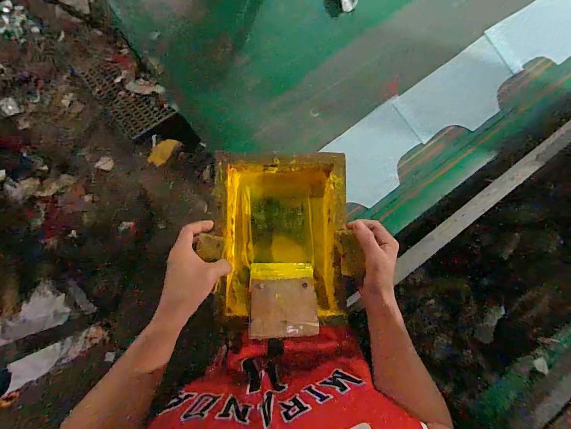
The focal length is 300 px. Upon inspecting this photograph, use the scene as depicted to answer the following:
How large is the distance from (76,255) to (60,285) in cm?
12.0

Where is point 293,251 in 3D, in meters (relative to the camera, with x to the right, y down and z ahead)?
(0.014, 0.062, 0.511)

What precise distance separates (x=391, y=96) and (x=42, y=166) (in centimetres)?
143.9

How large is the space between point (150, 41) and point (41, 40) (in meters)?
1.32

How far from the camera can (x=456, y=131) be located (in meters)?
0.64

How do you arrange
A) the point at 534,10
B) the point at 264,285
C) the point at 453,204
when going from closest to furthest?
1. the point at 264,285
2. the point at 453,204
3. the point at 534,10

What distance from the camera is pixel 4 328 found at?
103.9 cm

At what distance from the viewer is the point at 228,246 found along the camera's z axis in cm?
47.9

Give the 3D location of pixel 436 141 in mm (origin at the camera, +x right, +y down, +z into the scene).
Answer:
(316, -153, 634)

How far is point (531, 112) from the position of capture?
0.65 metres

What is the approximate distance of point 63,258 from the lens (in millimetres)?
1168

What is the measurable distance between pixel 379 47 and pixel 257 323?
59.2 centimetres

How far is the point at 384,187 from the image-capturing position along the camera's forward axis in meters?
0.62

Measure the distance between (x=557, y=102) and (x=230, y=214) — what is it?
0.74 m

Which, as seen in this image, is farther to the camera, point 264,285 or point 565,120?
point 565,120

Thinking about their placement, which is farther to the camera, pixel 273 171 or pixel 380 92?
pixel 380 92

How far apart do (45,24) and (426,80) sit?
1714mm

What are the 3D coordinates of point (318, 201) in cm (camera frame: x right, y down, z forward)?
(5.6, -2.3, 51.4)

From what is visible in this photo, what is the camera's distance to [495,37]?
0.68 meters

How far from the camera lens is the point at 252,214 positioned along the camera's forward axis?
1.674ft

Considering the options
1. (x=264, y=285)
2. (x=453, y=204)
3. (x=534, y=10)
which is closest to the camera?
(x=264, y=285)

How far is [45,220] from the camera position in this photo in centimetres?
118.1

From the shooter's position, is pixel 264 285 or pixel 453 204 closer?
pixel 264 285
